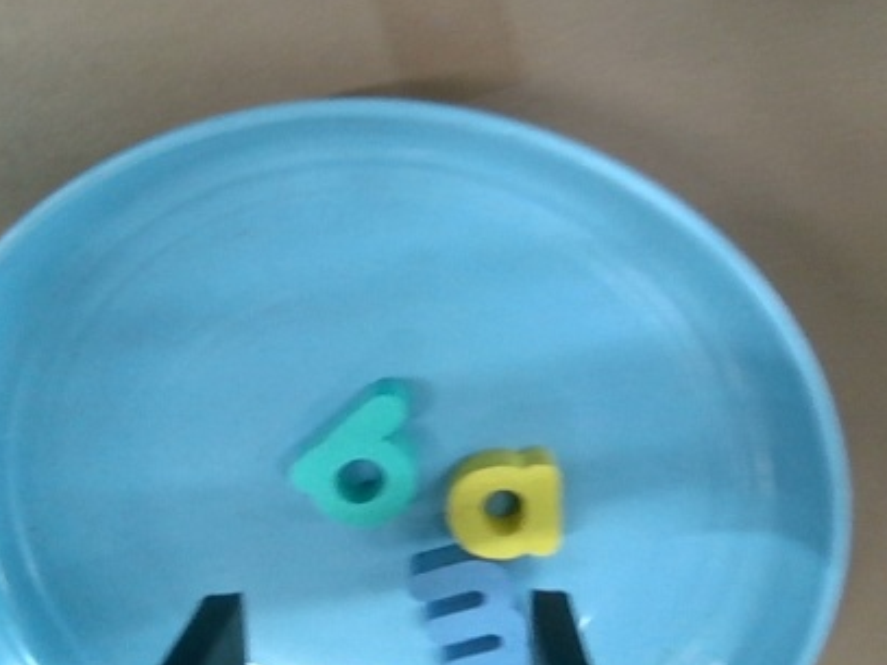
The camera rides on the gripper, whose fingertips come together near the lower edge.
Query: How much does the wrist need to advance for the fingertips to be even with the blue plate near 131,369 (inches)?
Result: 0.9
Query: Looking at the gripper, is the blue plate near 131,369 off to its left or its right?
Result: left
